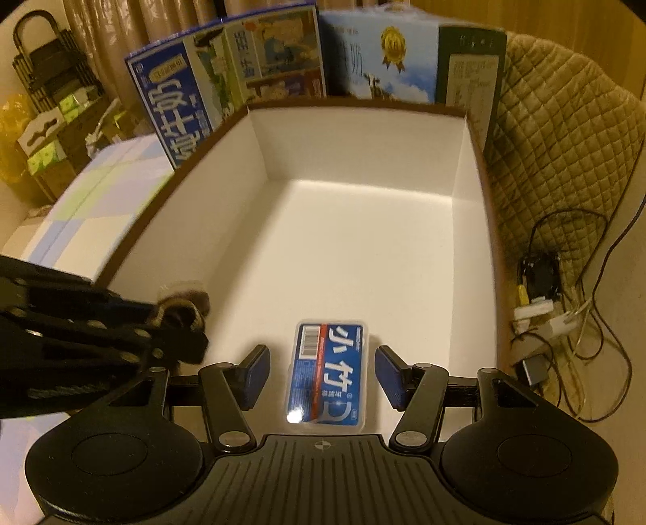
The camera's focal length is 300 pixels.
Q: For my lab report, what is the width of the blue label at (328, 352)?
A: The blue label at (328, 352): about 4.8 cm.
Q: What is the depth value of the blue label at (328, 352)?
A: That's 21.3 cm.
